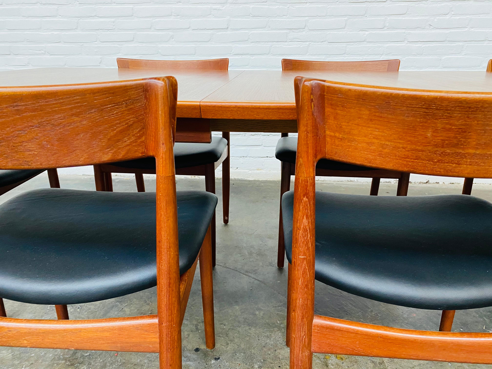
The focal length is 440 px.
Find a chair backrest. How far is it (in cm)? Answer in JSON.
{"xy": [341, 66], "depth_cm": 187.6}
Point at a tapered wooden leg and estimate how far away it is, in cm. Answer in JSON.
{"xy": [207, 289], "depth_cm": 126.8}
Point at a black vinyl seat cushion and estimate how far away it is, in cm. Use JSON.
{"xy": [184, 155], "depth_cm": 158.7}
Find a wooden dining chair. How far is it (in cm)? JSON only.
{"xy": [182, 151], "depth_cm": 162.5}
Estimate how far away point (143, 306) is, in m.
1.506
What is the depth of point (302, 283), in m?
0.857
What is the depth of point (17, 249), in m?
0.990
